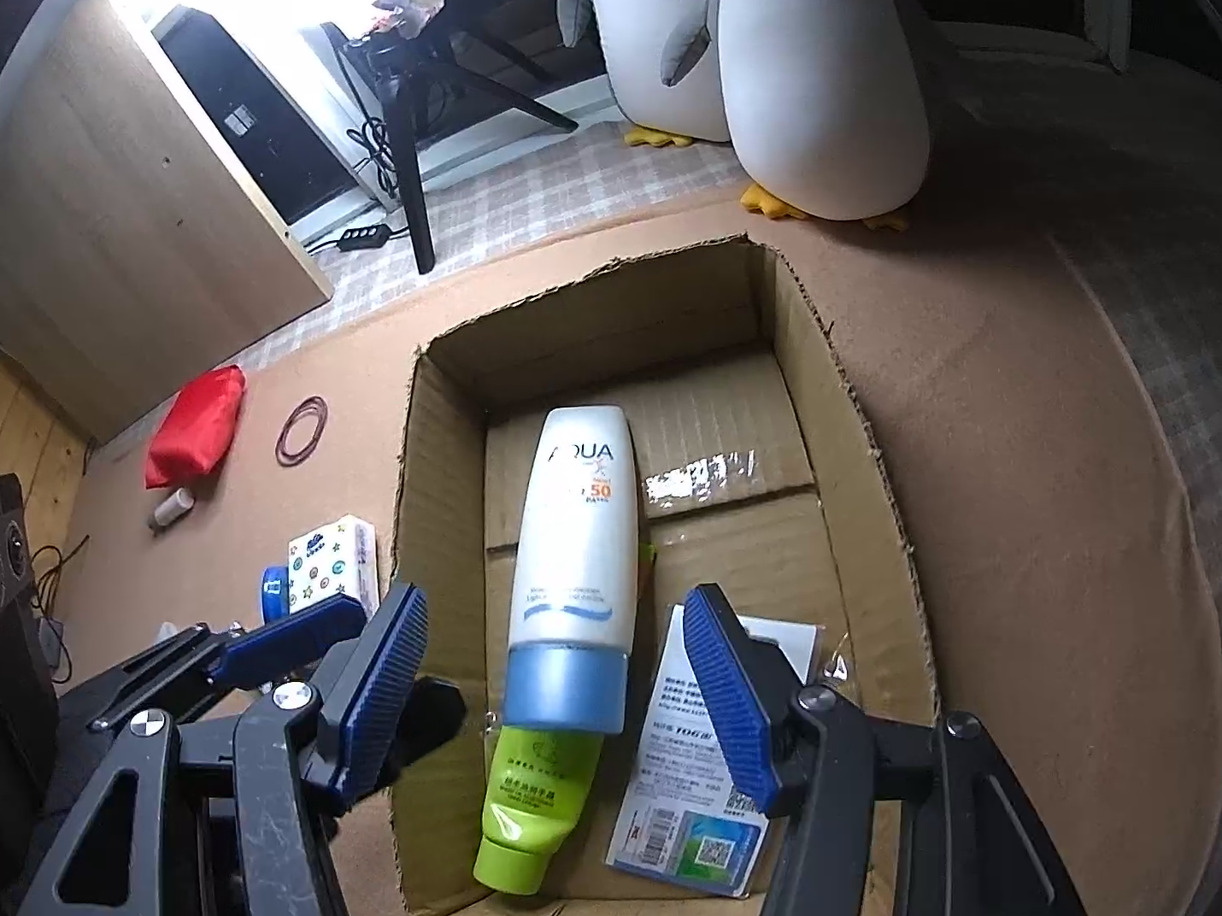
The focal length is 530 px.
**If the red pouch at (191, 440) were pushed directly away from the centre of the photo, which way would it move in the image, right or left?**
left

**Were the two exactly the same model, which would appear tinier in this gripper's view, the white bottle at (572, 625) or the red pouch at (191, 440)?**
the red pouch

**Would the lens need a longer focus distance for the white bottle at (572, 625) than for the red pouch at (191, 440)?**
no

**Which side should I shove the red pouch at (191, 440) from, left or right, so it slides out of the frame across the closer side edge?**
right

